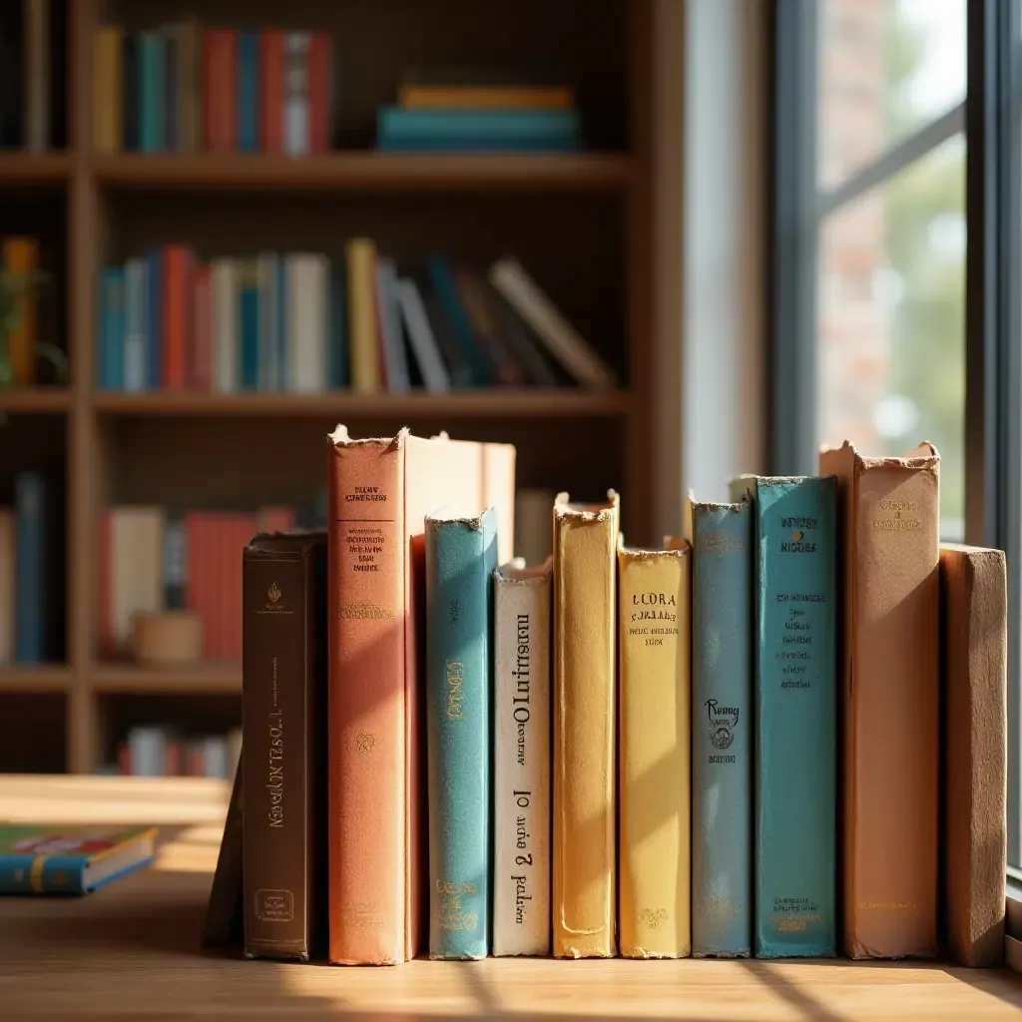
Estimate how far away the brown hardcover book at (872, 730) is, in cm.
110.3
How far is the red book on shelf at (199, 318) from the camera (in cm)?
232.9
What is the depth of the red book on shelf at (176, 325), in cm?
232.9
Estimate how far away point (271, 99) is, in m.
2.32
